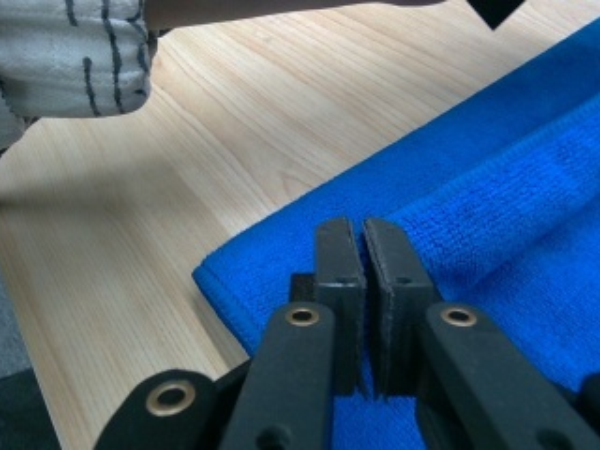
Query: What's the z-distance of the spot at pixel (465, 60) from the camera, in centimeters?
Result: approximately 24.8 centimeters
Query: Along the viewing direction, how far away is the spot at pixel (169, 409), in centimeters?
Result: approximately 5.4 centimeters
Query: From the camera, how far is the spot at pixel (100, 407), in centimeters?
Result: approximately 14.6 centimeters
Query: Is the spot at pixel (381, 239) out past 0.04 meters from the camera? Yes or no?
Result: yes
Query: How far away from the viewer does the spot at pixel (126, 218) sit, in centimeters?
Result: approximately 19.9 centimeters
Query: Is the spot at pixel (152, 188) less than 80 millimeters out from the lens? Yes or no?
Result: no
